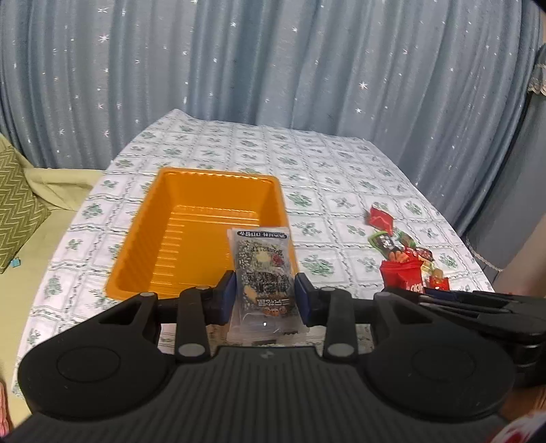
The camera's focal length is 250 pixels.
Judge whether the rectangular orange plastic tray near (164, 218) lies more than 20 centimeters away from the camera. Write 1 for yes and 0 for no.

1

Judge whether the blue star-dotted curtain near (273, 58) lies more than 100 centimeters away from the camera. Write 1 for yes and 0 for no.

0

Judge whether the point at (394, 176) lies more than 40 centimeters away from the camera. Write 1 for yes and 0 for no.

1

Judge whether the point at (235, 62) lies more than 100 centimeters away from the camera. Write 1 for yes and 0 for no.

0

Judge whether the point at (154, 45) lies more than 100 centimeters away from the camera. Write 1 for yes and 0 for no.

0

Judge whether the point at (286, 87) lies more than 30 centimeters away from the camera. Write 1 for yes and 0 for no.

1

